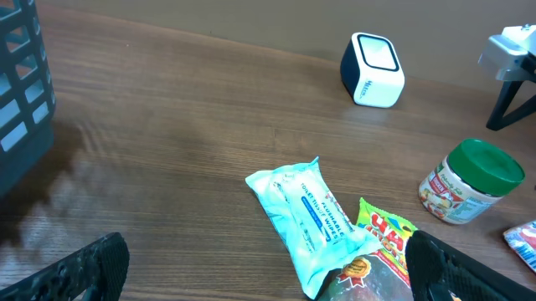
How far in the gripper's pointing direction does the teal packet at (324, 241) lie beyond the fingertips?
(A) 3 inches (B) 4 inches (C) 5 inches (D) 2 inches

B

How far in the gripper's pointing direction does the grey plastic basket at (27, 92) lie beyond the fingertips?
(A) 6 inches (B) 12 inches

A

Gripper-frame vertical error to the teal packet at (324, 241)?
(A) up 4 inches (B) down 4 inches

B

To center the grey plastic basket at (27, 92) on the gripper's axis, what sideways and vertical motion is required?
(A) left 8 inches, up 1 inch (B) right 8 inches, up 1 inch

A

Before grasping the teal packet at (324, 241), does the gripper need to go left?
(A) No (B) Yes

A

